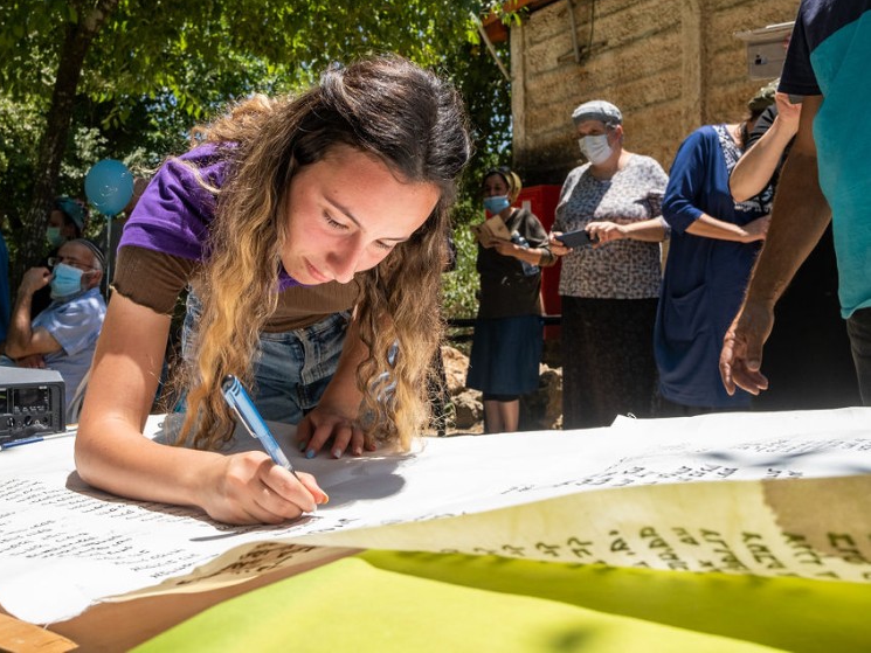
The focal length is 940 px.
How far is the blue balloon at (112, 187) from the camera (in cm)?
507.8
